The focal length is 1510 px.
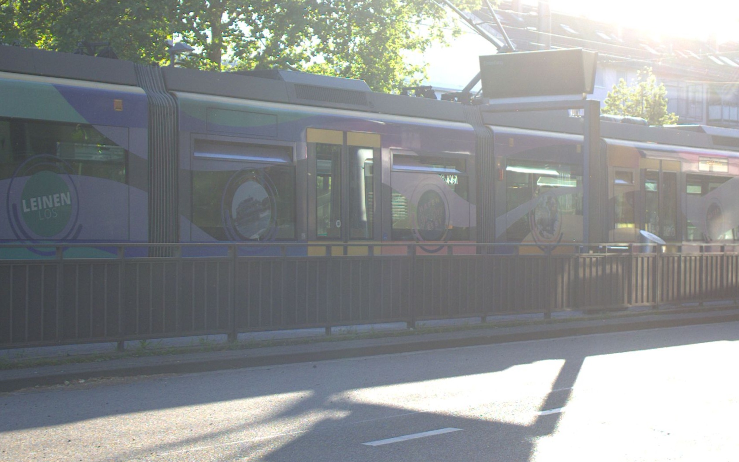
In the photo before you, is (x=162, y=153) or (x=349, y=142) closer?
(x=162, y=153)

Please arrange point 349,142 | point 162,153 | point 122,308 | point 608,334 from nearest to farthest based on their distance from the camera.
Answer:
point 122,308, point 162,153, point 608,334, point 349,142

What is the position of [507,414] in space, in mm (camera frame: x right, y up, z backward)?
(1041, -1373, -11364)

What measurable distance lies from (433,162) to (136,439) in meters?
15.7

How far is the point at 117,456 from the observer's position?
362 inches

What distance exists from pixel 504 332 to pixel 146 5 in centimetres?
2169

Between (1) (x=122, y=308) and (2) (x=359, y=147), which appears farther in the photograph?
(2) (x=359, y=147)

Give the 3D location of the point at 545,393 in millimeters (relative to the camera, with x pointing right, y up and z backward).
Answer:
(1486, -1371, -12764)

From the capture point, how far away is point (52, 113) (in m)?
16.0

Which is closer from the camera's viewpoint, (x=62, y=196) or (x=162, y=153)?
(x=62, y=196)

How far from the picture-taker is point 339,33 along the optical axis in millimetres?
37169

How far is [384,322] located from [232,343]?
2.05 m

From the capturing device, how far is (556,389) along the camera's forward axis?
43.2ft

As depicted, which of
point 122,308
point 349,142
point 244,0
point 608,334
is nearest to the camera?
point 122,308

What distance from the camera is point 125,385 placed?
1242 centimetres

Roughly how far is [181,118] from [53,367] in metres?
5.52

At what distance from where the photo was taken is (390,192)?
20.6 m

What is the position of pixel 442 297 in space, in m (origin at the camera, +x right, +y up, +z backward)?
(0.82, -0.75, -16.99)

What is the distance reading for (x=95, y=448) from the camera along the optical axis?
9.52 meters

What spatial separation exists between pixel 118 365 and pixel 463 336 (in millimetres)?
4890

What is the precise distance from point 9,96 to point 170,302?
3.33 meters

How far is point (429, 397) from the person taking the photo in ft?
40.5

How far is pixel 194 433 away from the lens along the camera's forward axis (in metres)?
10.1
